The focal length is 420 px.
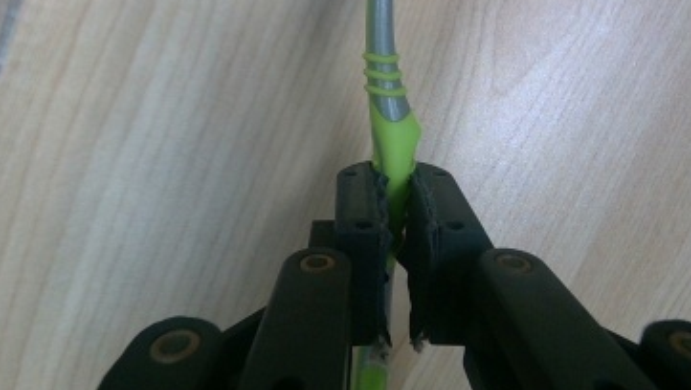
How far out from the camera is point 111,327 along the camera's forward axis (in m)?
0.138

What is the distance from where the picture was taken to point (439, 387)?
13.4 cm

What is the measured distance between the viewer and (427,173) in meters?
0.099

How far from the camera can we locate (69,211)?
0.442ft

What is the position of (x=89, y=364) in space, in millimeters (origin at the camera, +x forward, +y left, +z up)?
(139, 85, -56)

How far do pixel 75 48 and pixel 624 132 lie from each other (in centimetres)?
17.3

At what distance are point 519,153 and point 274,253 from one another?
8.3cm

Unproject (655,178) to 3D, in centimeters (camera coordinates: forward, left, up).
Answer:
(12.6, -9.6, 0.5)

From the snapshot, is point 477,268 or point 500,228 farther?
point 500,228

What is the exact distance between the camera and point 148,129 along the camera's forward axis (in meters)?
0.131

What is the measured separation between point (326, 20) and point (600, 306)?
12.4 cm

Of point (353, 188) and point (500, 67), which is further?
point (500, 67)

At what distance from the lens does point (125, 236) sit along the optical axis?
0.135 m

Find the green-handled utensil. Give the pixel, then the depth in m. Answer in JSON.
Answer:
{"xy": [387, 136], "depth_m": 0.096}

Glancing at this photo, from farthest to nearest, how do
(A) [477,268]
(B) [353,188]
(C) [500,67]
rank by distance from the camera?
(C) [500,67]
(B) [353,188]
(A) [477,268]

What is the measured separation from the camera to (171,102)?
0.130m

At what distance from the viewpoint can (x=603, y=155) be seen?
126mm

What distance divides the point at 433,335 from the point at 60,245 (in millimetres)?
122
